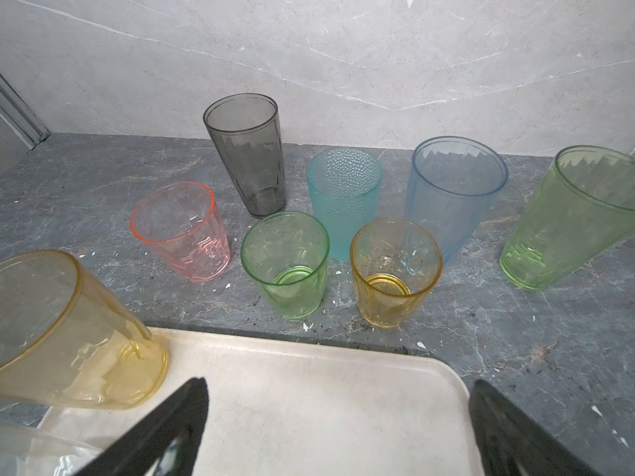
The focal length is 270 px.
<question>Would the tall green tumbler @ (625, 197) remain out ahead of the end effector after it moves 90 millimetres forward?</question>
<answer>Yes</answer>
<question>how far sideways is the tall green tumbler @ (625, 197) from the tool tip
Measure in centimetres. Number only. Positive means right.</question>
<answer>+26.0</answer>
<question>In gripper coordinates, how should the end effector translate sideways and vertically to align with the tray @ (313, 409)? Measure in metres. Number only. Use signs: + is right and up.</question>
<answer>(-0.027, -0.155)</answer>
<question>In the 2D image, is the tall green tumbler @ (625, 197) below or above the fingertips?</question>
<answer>Above</answer>
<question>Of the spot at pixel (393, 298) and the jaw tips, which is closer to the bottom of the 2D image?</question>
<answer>The jaw tips</answer>
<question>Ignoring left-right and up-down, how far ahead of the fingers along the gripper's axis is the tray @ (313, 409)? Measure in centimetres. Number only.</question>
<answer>9.3</answer>
